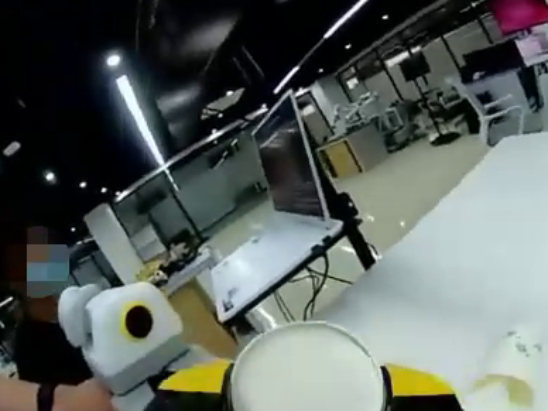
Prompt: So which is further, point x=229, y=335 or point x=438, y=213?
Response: Point x=229, y=335.

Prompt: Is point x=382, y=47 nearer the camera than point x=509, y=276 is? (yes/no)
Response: No.

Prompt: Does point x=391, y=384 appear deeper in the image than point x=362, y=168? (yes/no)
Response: No.

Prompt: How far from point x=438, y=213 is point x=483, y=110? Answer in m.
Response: Approximately 1.43 m.

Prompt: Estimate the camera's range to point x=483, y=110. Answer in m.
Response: Approximately 1.52 m.

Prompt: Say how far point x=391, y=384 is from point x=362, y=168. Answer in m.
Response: Approximately 4.77 m.

